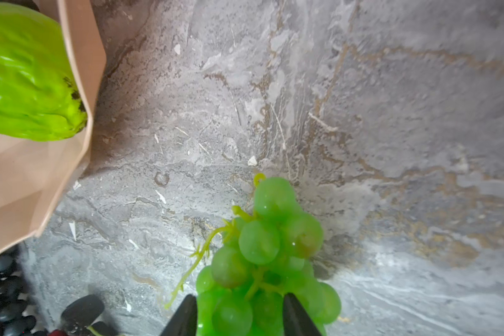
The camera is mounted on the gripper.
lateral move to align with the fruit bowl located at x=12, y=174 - 7.8 in to the left
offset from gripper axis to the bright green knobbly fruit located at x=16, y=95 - 4.7 in to the left, 3.0 in up
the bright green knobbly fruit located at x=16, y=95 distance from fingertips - 6.1 in
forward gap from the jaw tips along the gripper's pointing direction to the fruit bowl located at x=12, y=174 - 4.3 in
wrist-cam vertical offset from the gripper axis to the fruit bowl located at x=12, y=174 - 0.5 in up
